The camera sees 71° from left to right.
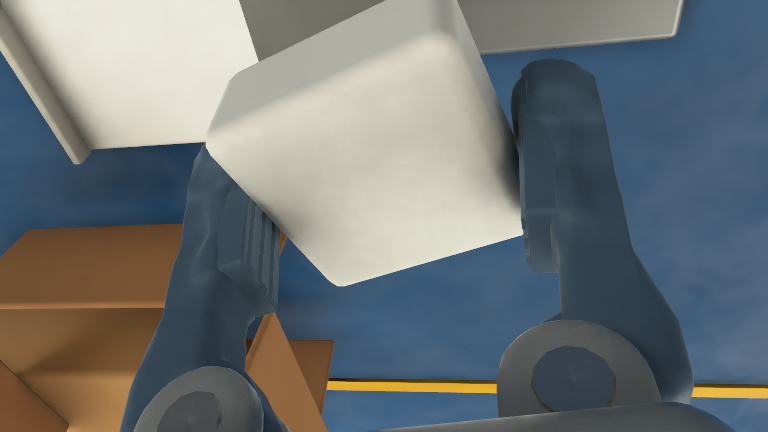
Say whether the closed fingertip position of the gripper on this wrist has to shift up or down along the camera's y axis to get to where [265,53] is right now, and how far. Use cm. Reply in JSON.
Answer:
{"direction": "up", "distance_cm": 4.5}

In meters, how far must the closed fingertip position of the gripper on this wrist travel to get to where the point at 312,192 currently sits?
0.027

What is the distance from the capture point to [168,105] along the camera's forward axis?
9.02 inches

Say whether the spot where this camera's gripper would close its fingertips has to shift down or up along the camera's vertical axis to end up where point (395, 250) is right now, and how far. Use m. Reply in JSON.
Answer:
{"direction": "down", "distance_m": 0.025}

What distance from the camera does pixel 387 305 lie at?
12.52 inches

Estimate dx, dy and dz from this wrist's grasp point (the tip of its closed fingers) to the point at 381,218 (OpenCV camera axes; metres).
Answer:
(-0.002, 0.018, -0.014)

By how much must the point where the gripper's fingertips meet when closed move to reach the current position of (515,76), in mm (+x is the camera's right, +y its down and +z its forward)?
(50, -38, 91)

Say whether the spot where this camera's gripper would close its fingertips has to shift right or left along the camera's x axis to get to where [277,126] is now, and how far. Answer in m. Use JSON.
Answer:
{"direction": "left", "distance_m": 0.020}

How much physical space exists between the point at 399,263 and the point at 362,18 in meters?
0.051

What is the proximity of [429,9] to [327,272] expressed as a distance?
0.061m

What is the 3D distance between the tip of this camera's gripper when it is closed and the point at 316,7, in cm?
9.6

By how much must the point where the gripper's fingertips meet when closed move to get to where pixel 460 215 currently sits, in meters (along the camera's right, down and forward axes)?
(0.014, 0.017, -0.015)

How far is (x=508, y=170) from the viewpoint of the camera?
0.328 feet

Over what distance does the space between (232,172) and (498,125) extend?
0.050m

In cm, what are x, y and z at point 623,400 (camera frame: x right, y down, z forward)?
(2.7, 2.1, 6.0)

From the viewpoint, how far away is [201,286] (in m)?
0.094

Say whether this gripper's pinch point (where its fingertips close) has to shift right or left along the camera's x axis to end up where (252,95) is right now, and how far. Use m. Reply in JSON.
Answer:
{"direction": "left", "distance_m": 0.025}

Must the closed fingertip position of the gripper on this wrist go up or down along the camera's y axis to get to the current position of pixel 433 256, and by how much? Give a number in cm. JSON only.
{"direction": "down", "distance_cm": 2.6}

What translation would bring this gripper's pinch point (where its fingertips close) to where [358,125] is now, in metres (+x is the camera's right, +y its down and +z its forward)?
(-0.006, 0.002, -0.030)

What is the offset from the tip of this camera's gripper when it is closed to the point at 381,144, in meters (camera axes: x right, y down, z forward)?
(-0.002, 0.005, -0.027)
